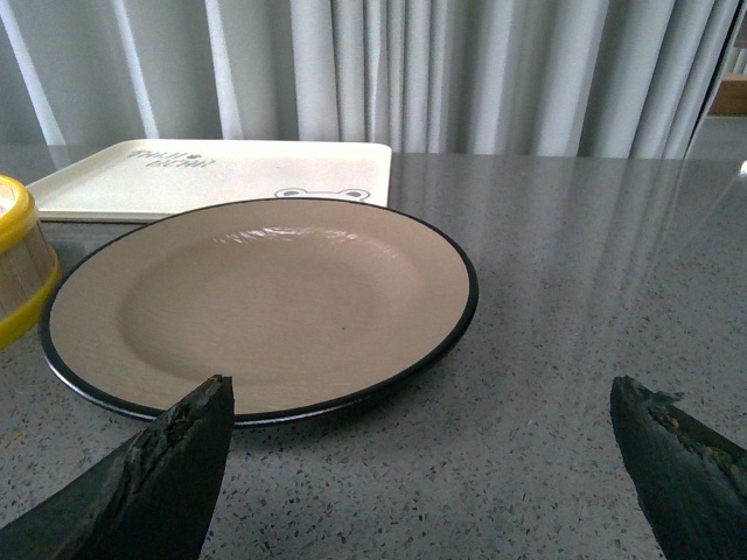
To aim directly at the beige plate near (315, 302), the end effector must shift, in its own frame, down.
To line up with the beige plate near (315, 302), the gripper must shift left.
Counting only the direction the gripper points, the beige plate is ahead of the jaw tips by 16 centimetres.
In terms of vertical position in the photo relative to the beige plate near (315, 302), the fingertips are further down.
